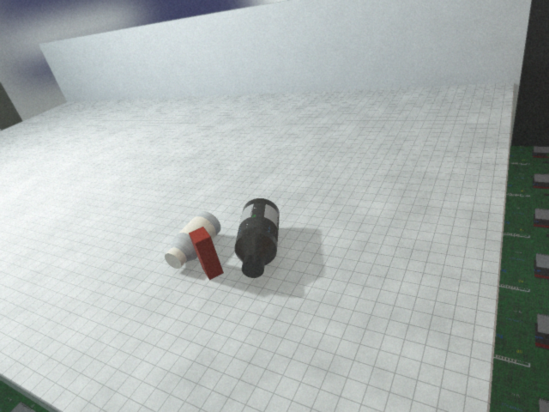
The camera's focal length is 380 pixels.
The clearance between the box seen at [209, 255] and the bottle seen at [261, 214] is 2.4 centimetres.
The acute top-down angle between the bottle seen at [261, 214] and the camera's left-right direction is 87 degrees.
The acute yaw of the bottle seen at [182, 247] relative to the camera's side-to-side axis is 64 degrees.
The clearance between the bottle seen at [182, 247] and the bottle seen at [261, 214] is 3.9 centimetres.
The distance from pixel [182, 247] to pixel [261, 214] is 12.7 centimetres.
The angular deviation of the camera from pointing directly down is 58 degrees.
